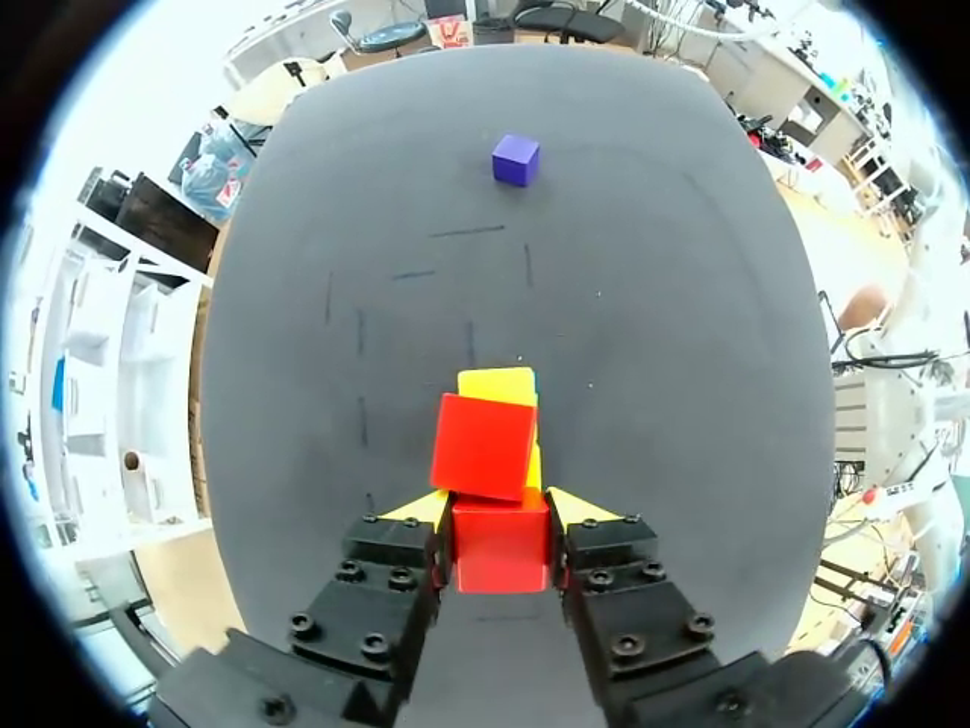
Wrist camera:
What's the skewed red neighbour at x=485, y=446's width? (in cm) Measured across, the skewed red neighbour at x=485, y=446 comes to 2.9 cm.
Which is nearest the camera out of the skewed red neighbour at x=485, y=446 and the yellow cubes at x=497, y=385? Comparing the skewed red neighbour at x=485, y=446 and the yellow cubes at x=497, y=385, the smaller distance from the camera belongs to the skewed red neighbour.
